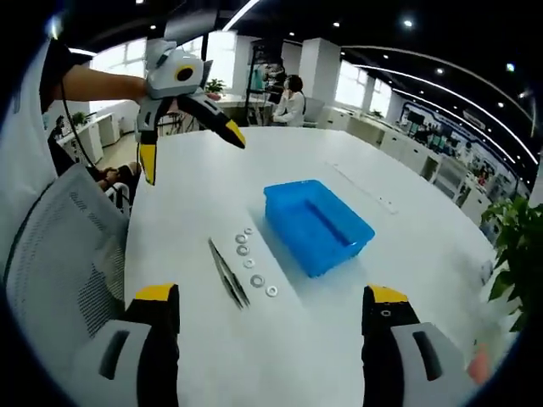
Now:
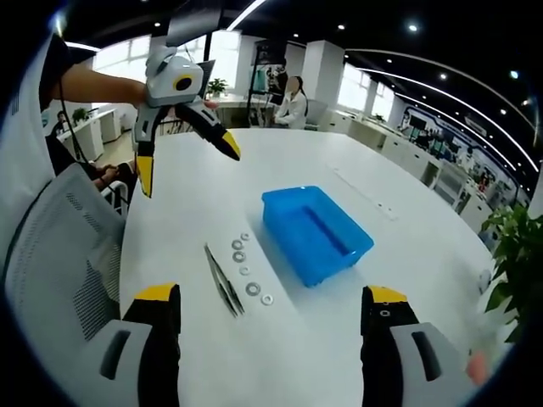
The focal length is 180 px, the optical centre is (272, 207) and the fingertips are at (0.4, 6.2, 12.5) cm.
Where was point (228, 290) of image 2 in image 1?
[233, 283]
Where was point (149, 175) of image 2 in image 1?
[153, 162]
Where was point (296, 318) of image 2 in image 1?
[300, 309]
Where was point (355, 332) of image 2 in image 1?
[356, 328]
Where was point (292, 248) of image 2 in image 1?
[295, 240]
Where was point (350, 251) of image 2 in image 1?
[351, 242]
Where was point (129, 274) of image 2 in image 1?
[133, 272]
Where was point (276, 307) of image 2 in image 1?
[280, 298]
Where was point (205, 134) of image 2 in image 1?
[208, 124]
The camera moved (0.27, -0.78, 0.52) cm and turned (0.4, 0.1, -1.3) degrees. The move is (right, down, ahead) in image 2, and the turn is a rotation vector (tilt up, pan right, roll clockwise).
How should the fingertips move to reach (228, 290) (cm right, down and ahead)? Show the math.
Same point in image 1: (233, 283)
Lens distortion: small
Corrected for the turn = (233, 283) rotated by (-0.4, -0.1, 1.3) degrees = (231, 284)
Parallax in y = 284 − 290 = -6 px, too small to triangulate
Depth by eye ≈ 20.9 cm
Right of the camera ≈ -5.7 cm
Down from the camera ≈ 10.7 cm
Offset = (right, down, depth) − fingertips = (-5.7, 10.7, 20.9) − (0.4, 6.2, 12.5) = (-6.1, 4.5, 8.4) cm
Between the fingers? no
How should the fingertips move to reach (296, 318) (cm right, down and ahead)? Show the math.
Same point in image 1: (300, 309)
Lens distortion: too large to triangulate
Depth by eye ≈ 19.2 cm
Right of the camera ≈ 2.9 cm
Down from the camera ≈ 13.8 cm
Offset = (right, down, depth) − fingertips = (2.9, 13.8, 19.2) − (0.4, 6.2, 12.5) = (2.5, 7.6, 6.7) cm
Between the fingers? no
